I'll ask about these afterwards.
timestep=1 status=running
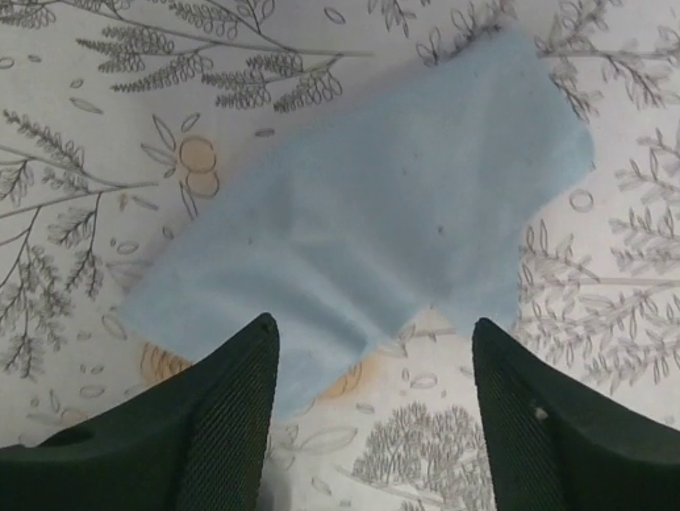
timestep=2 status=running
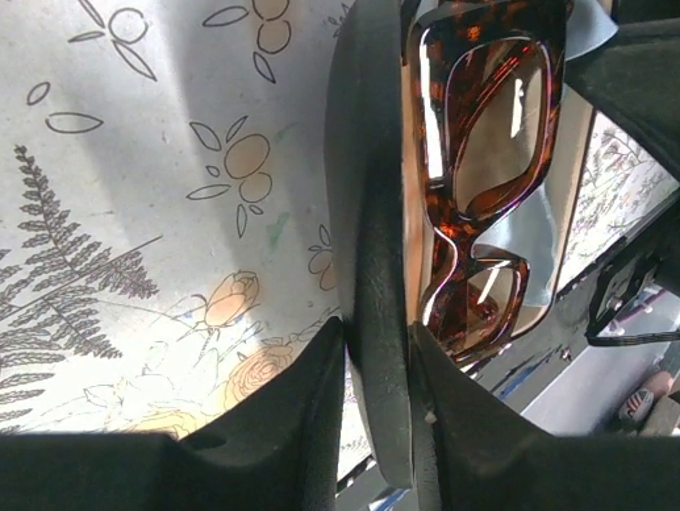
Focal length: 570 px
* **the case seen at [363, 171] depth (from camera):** 11 cm
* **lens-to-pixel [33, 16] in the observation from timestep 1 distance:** 16 cm
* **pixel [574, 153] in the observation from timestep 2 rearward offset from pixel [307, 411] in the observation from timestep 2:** 9 cm
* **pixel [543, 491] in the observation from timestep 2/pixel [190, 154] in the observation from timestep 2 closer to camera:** Pixel [543, 491] in the observation from timestep 2
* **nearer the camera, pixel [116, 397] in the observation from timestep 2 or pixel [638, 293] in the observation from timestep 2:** Pixel [116, 397] in the observation from timestep 2
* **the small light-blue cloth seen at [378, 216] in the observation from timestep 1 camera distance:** 16 cm
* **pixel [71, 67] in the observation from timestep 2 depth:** 11 cm
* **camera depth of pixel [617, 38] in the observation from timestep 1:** 14 cm
